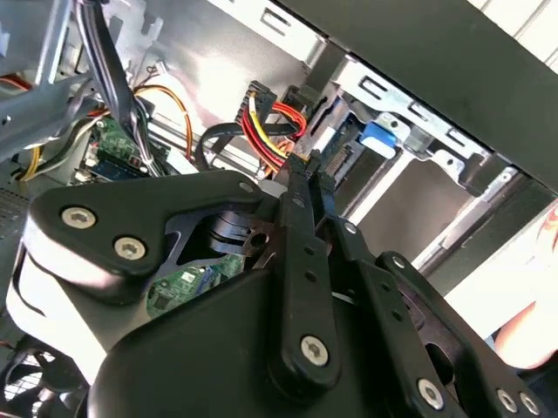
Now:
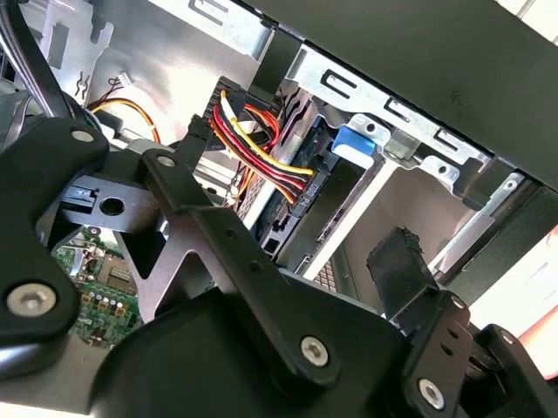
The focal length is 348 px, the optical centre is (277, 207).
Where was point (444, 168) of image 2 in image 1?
[451, 161]
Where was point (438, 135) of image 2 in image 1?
[450, 133]
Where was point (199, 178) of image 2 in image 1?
[222, 162]
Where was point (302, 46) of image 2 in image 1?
[345, 56]
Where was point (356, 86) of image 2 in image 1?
[387, 90]
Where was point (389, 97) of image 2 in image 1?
[412, 100]
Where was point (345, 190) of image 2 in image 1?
[368, 175]
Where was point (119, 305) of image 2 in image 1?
hidden
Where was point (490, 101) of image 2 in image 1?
[493, 107]
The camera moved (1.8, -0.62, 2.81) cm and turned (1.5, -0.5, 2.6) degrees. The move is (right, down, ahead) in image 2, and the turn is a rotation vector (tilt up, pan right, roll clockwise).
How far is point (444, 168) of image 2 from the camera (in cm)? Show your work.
Match in image 1: (451, 161)
Lens distortion: small
With the camera's turn undone = (451, 161) rotated by (-1.5, 0.5, -2.6) degrees = (452, 162)
Parallax in x = 452 - 444 = 8 px, too small to triangulate
Estimated depth ~ 13.9 cm
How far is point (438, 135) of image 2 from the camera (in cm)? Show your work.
Match in image 1: (450, 133)
Lens distortion: small
With the camera's turn undone = (450, 133) rotated by (-1.5, 0.5, -2.6) degrees = (450, 134)
Parallax in x = 450 - 438 = 12 px
Pixels from centre = 450 - 277 = 173 px
Depth = (focal length * move right - pixels from centre * move ahead) / parallax = (348 * 1.8 - 173 * 2.81) / 12 = (626.4 - 486.13) / 12 = 140.27 / 12 = 11.7 cm
